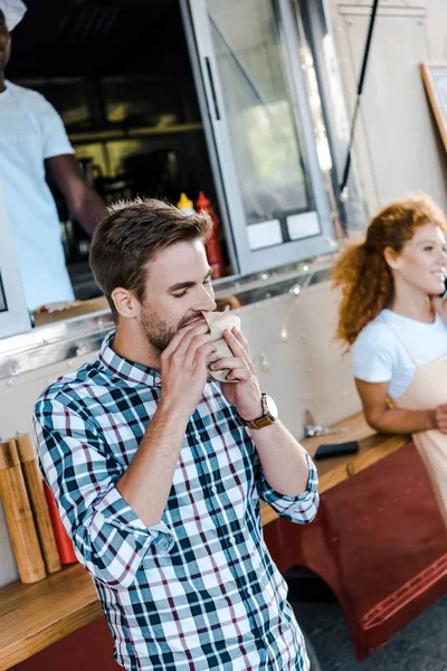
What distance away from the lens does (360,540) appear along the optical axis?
2.98m

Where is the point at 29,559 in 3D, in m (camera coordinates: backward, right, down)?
(-2.22, -0.53, 0.62)

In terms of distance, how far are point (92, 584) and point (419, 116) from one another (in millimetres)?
3137

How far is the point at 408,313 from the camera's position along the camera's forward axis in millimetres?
2953

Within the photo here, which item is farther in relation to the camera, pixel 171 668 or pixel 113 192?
pixel 113 192

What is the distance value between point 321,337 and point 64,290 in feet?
3.88

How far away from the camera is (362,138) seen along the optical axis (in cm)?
394

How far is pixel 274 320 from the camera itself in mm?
3369

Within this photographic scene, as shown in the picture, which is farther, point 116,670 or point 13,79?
point 13,79

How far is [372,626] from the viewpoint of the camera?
9.60 feet

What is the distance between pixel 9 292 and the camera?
96.8 inches

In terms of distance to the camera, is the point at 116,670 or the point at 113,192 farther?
the point at 113,192

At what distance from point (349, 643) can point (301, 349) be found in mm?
1256

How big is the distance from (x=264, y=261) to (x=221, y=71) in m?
0.81

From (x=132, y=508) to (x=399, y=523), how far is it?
193cm

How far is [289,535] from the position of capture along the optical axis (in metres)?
2.71

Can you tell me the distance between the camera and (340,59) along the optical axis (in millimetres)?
3848

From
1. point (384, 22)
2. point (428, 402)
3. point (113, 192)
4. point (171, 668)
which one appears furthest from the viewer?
point (113, 192)

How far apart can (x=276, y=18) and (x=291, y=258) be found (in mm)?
1104

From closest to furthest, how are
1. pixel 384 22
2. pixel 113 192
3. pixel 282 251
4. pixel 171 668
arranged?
pixel 171 668 → pixel 282 251 → pixel 384 22 → pixel 113 192

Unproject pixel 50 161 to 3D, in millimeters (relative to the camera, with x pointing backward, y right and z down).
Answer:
(-3160, -677, -681)

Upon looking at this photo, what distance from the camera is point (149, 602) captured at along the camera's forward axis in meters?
1.57

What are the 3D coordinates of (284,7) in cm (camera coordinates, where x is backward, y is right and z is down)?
(-366, 28, -149)
